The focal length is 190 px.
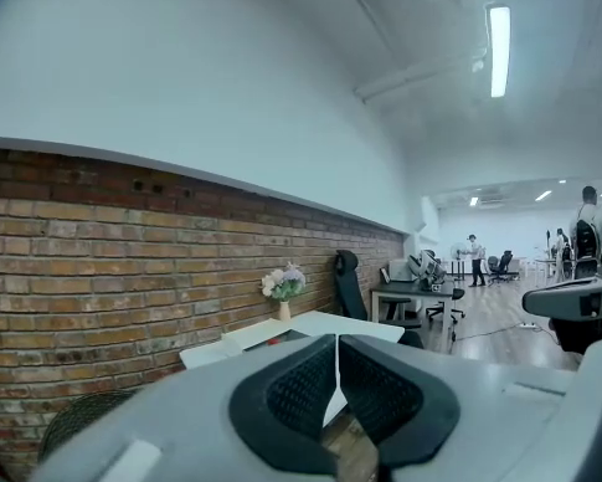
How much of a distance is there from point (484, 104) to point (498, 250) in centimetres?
432.6

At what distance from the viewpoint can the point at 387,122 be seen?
228.4 centimetres

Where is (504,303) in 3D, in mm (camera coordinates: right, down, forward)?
(3937, 1261, 2257)

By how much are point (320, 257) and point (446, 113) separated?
2762mm

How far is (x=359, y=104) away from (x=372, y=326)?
6.628 feet

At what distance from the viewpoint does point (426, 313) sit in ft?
8.60

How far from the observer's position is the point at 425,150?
100.69 inches

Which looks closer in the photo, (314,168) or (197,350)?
(197,350)

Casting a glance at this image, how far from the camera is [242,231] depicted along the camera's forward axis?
0.90m

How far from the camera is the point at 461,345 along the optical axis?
1536mm

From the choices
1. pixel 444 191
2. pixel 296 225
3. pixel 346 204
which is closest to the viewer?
pixel 296 225

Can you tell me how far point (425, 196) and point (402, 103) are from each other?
1.54 meters

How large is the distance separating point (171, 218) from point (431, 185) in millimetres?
3254

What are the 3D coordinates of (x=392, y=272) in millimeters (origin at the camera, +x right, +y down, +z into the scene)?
(1112, 392, 2082)

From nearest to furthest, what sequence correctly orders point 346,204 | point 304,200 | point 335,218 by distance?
point 304,200 < point 346,204 < point 335,218

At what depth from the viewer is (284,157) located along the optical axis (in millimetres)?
916

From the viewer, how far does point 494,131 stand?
1720mm

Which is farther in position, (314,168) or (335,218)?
(335,218)

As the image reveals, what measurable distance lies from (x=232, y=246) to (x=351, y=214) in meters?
0.89

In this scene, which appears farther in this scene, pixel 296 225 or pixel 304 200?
pixel 296 225

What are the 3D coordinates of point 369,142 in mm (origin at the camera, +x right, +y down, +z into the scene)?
(670, -1030, 1712)

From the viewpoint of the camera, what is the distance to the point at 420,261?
1.70m

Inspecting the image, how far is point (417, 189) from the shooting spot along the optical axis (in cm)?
265.3
